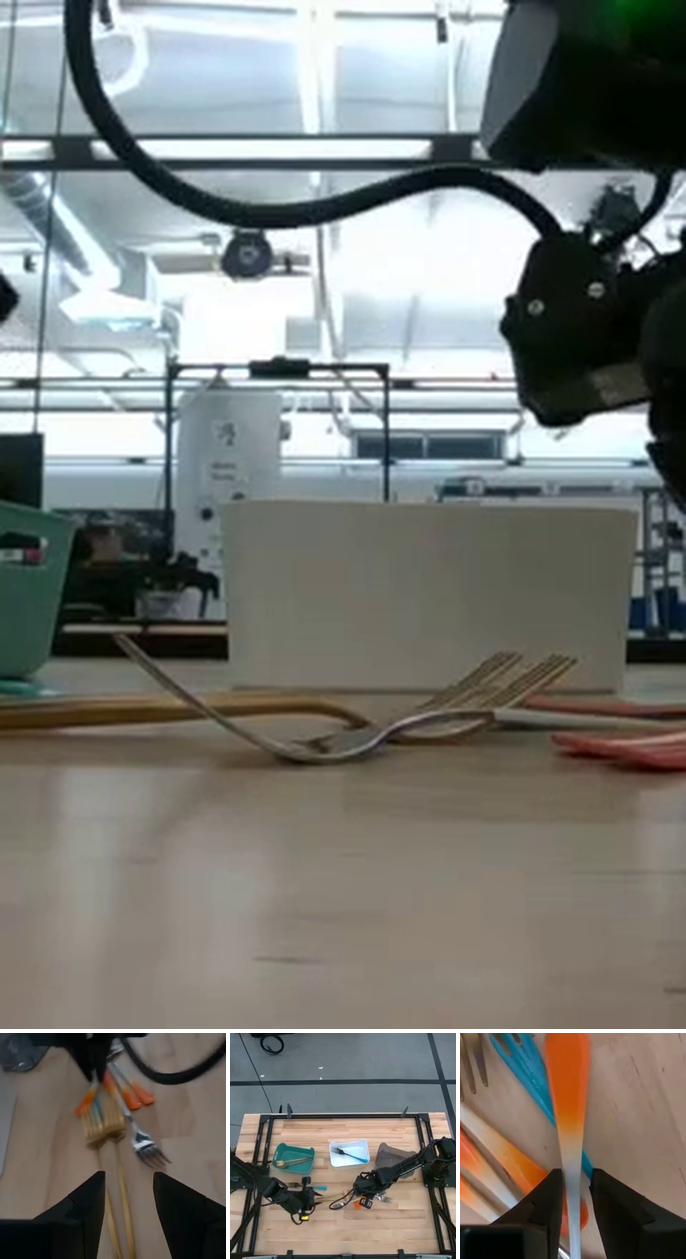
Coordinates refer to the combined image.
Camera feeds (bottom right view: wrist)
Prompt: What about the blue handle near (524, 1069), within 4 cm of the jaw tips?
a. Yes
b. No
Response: b

